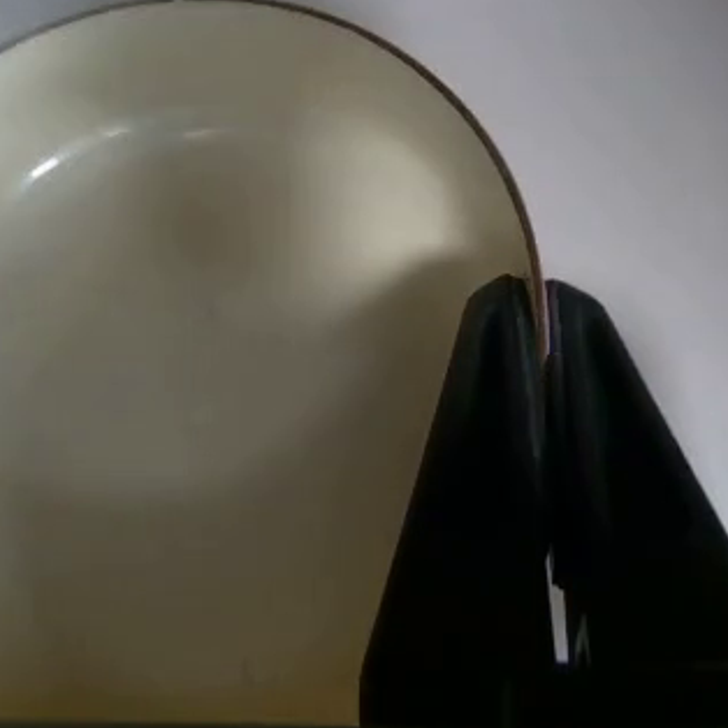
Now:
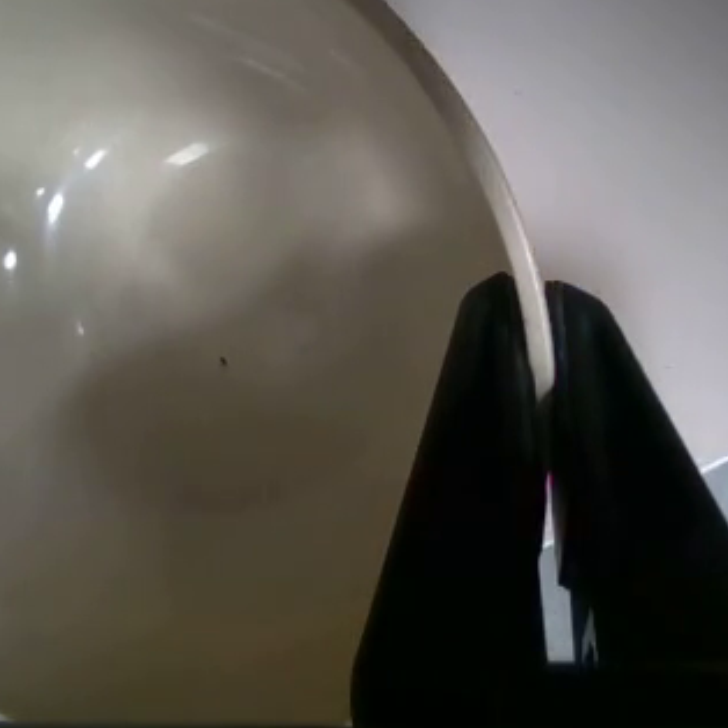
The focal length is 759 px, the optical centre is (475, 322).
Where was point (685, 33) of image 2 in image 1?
out of view
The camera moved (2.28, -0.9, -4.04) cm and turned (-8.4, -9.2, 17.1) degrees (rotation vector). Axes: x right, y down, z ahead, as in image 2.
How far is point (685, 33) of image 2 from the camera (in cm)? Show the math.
In image 1: out of view, so can't triangulate
Depth by eye: about 15.4 cm
